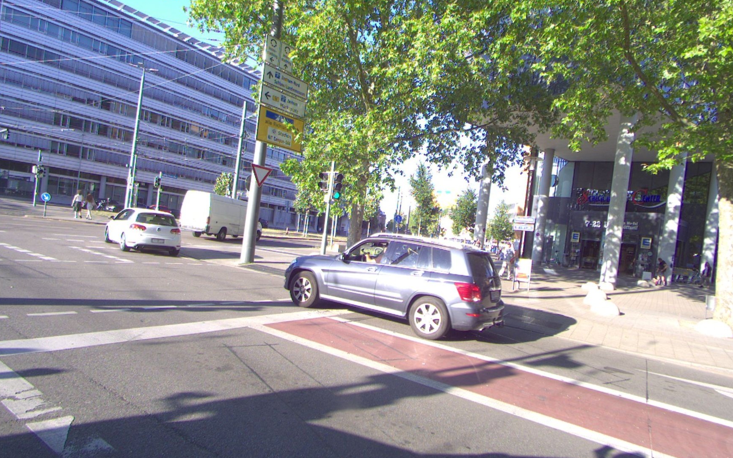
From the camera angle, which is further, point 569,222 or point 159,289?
point 569,222

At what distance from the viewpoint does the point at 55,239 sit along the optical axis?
14972 mm

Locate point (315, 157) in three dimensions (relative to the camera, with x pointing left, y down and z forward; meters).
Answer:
(2.02, -2.77, 17.06)

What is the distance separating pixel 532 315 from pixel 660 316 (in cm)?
610

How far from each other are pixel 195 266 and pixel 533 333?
9785 mm

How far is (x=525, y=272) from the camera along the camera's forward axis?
54.4ft

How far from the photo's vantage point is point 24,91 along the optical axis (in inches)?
1951

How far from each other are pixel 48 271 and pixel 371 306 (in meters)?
6.72

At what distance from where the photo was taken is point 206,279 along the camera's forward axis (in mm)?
10544

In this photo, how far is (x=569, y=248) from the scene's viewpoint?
3470 cm

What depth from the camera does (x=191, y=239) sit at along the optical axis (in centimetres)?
2377

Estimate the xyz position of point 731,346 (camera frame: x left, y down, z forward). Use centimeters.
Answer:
(-791, 245, 864)

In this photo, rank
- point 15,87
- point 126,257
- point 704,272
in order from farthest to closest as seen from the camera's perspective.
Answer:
point 15,87 → point 704,272 → point 126,257

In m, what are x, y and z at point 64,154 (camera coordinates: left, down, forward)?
(36.61, -8.72, 52.70)

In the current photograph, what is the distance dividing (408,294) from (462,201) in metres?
39.0

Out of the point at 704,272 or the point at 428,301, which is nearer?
the point at 428,301

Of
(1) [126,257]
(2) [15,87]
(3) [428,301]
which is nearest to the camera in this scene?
(3) [428,301]

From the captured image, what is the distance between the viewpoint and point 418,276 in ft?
23.3

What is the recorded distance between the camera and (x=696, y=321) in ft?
41.4

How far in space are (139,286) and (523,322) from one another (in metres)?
8.14

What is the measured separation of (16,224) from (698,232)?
43190 mm

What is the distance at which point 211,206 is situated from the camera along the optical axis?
2382 centimetres

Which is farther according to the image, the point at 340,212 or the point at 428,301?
the point at 340,212
